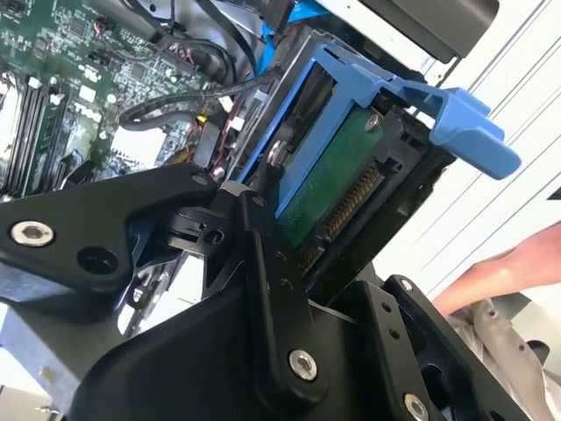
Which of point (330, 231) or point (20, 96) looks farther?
point (20, 96)

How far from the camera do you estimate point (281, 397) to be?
0.197 feet

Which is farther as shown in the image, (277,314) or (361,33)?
(361,33)

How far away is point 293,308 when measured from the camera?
0.077 meters

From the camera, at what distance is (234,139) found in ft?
1.002

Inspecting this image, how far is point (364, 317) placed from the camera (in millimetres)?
94

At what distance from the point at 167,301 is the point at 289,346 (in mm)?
237

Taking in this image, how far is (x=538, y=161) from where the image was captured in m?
0.383

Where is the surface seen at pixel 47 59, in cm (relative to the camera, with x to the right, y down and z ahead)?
(-21.6, -14.0, 32.0)

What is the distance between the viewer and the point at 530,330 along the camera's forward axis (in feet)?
2.825

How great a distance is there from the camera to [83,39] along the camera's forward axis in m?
0.312

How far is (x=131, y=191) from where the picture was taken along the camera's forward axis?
89 mm

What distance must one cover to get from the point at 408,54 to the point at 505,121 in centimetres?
24.5

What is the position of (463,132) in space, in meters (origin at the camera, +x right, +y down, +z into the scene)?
(0.043, -0.018, 0.080)

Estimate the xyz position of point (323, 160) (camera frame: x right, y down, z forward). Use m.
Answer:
(0.016, -0.018, 0.127)

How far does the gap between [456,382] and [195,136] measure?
316 millimetres

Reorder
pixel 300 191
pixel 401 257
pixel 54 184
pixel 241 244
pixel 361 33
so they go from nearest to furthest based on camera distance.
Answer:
pixel 241 244 < pixel 300 191 < pixel 361 33 < pixel 54 184 < pixel 401 257

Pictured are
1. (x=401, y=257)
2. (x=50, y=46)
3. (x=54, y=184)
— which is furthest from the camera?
(x=401, y=257)

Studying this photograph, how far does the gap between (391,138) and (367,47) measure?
4.69 inches

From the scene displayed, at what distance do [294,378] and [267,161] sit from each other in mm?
120

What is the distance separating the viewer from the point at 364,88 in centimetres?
11.7

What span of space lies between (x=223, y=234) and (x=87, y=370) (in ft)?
0.181

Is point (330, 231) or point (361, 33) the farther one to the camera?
point (361, 33)
